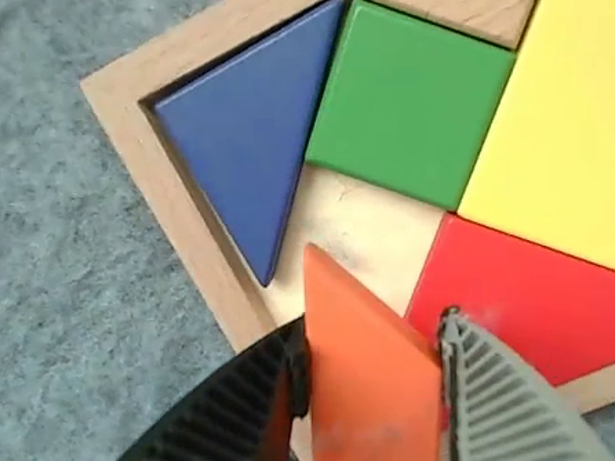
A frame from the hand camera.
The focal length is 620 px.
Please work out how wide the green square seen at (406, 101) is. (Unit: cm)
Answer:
Approximately 3.5 cm.
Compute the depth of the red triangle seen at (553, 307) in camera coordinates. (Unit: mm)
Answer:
Approximately 141 mm.
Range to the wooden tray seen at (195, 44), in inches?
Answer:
Approximately 5.2 in.
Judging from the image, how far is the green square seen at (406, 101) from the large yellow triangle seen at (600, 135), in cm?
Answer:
Approximately 4.1 cm.
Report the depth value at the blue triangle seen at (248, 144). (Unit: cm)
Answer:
Approximately 13.8 cm.
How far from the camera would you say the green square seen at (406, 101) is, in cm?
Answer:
Approximately 13.2 cm.
